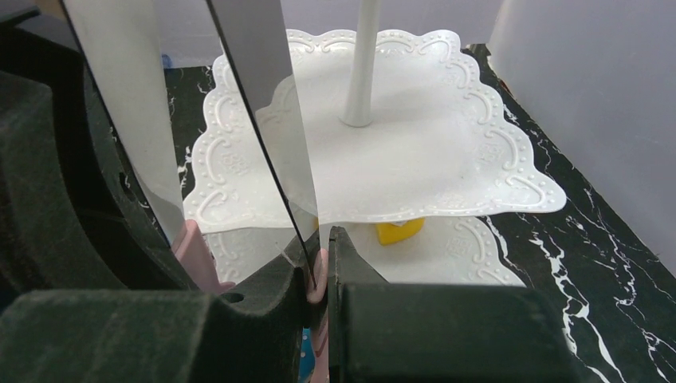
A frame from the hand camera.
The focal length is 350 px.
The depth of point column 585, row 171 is seventeen inches.
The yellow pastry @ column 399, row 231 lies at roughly thirteen inches from the camera.
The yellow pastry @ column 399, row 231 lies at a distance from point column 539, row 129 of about eleven inches.
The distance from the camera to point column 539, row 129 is eighteen inches.
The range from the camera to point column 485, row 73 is twenty-two inches.
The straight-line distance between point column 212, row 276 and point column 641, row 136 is seventeen inches.
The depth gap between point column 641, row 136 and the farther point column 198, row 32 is five inches.
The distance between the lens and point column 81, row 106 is three inches.
